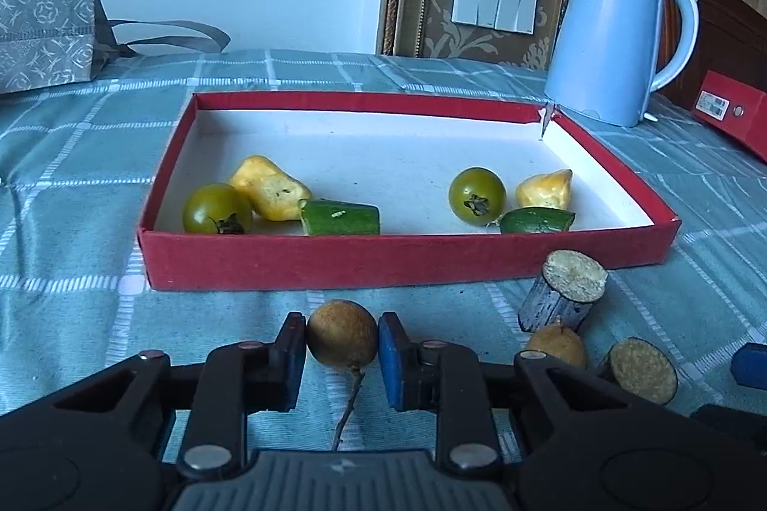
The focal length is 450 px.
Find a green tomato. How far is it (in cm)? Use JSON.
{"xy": [475, 196], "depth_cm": 24.7}
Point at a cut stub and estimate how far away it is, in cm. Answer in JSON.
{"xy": [570, 283], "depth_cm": 18.4}
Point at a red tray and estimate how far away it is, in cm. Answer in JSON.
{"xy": [392, 152], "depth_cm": 33.4}
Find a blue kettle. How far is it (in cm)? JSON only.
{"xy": [603, 75], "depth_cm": 49.6}
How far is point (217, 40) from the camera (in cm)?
57.7
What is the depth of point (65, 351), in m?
0.16
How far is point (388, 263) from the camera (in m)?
0.20
